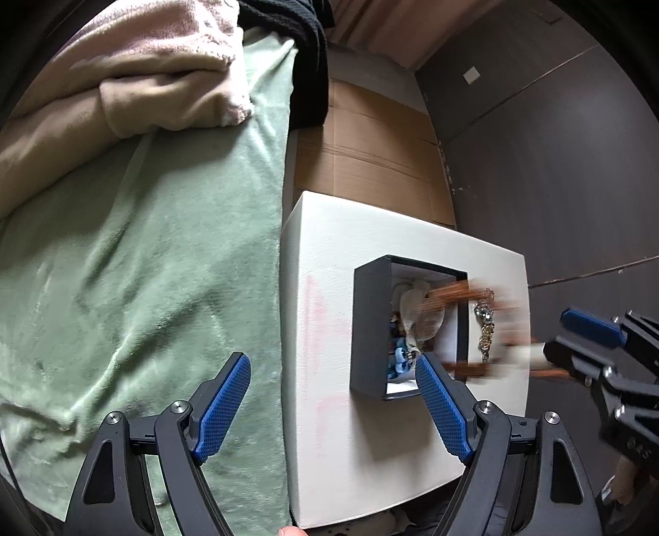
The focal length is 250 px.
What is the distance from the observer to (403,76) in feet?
3.574

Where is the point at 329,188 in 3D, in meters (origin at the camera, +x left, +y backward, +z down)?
(0.005, -0.775, -0.317)

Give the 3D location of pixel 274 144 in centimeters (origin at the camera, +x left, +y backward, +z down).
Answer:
(6.4, -24.9, -16.0)

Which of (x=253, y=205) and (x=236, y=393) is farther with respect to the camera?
(x=253, y=205)

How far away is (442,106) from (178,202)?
4.478ft

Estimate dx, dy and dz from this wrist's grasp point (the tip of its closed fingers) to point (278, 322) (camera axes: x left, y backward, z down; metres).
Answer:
(0.048, -0.095, -0.002)

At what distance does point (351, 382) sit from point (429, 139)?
1.228 m

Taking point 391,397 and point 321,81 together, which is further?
point 321,81

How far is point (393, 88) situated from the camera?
101.9 cm

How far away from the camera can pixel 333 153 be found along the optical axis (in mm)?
804

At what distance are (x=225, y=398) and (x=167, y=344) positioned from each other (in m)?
0.129

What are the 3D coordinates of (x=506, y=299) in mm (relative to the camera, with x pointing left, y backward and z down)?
(-296, -354, 21)

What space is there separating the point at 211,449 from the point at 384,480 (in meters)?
0.253

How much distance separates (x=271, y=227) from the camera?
23.1 centimetres

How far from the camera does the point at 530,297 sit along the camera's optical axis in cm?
64.8

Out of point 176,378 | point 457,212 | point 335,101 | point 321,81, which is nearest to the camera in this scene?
point 176,378

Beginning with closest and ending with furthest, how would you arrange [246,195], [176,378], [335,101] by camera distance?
[176,378]
[246,195]
[335,101]

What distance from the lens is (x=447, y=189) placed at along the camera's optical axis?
3.273 ft

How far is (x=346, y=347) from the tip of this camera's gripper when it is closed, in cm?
10.8

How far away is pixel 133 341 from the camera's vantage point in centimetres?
15.8

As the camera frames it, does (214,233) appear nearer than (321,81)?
Yes

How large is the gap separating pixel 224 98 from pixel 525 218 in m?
0.912

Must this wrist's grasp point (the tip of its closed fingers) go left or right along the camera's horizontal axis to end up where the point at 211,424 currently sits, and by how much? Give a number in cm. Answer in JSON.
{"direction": "left", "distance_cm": 4.0}

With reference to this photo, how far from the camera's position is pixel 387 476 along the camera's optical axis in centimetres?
22.8

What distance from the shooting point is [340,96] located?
2.858 feet

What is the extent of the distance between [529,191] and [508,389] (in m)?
0.698

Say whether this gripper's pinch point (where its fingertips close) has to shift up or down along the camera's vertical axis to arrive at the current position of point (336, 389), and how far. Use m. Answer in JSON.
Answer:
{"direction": "down", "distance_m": 0.062}
